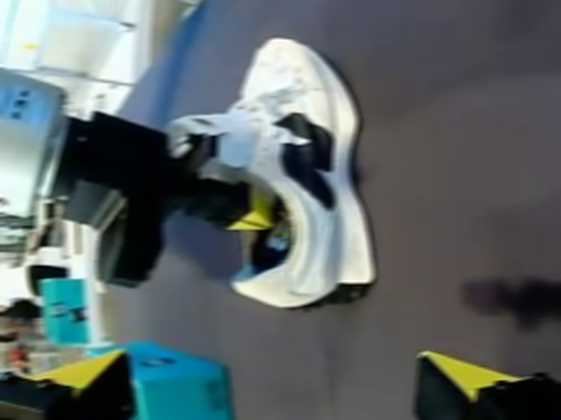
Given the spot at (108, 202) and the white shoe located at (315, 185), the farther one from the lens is the white shoe located at (315, 185).
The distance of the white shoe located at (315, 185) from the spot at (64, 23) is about 402.1cm.
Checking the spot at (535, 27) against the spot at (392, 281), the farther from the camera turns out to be the spot at (392, 281).
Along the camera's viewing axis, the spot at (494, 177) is 27.7cm out.
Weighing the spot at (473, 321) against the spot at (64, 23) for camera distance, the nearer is the spot at (473, 321).
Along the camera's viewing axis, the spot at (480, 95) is 28.5cm out.
